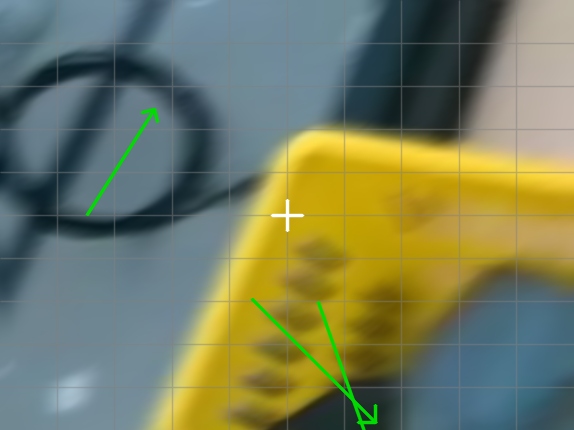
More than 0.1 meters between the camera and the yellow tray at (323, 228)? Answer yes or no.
Yes
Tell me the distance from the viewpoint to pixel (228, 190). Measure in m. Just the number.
1.49
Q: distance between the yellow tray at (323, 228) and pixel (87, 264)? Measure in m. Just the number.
1.45
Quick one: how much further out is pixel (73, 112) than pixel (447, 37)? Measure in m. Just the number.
1.50
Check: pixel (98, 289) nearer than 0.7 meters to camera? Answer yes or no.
No
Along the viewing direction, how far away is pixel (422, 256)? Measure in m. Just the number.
0.18
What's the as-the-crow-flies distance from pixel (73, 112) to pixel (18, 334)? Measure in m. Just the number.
0.40
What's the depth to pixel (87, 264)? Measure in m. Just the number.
1.59
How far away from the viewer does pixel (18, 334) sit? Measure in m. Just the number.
1.60
